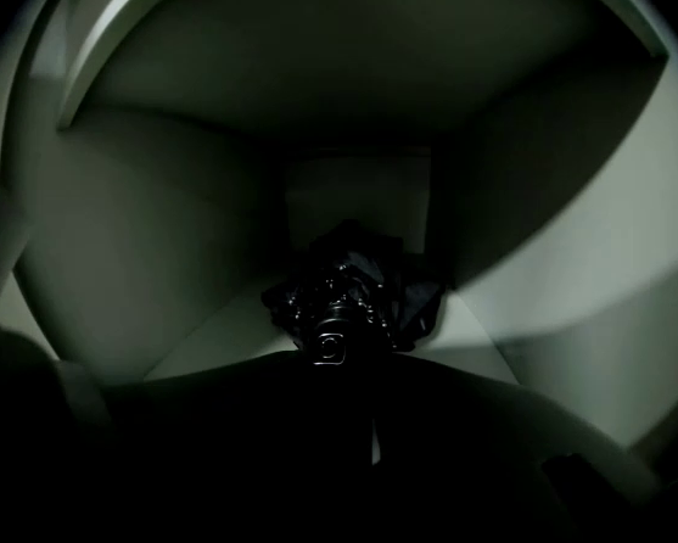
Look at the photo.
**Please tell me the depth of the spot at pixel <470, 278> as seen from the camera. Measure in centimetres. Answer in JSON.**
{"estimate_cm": 18.5}

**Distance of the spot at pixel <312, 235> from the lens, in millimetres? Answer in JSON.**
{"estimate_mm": 386}

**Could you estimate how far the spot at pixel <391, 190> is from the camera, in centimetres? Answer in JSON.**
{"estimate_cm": 33.4}

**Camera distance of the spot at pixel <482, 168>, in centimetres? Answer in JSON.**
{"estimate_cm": 14.7}

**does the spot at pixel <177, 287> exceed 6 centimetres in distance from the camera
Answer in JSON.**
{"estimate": true}

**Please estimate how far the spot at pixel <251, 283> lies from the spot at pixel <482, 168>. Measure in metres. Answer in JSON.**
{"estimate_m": 0.326}

